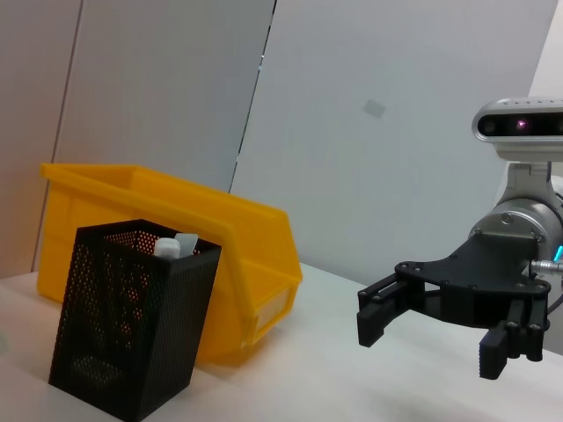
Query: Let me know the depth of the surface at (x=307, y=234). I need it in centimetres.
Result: 87.9 centimetres
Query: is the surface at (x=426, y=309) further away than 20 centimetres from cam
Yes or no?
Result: Yes
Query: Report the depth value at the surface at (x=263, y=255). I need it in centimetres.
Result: 54.1 centimetres
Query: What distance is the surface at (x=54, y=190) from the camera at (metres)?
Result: 0.464 metres
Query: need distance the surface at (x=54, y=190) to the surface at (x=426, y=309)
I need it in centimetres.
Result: 32.0 centimetres
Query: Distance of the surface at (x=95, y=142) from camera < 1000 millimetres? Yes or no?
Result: Yes
